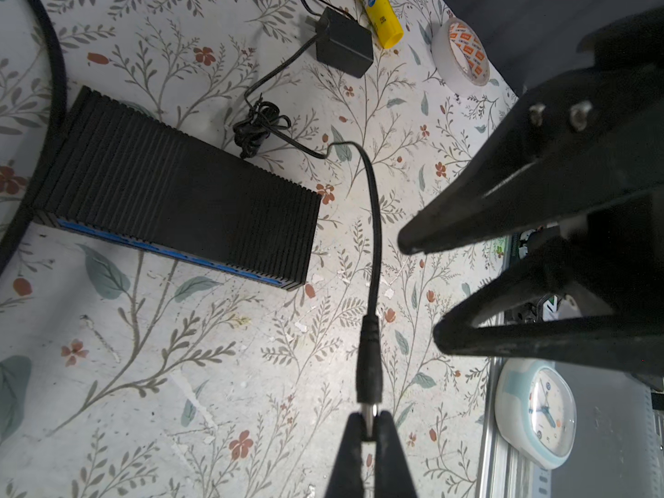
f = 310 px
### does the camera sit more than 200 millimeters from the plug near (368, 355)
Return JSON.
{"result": false}

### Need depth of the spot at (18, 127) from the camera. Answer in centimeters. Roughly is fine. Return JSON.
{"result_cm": 18}

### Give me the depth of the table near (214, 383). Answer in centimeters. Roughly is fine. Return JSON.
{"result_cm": 20}

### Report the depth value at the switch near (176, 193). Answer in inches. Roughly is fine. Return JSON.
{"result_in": 7}

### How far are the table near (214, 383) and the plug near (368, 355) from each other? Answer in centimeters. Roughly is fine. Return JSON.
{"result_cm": 14}

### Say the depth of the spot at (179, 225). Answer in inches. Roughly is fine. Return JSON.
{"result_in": 7}

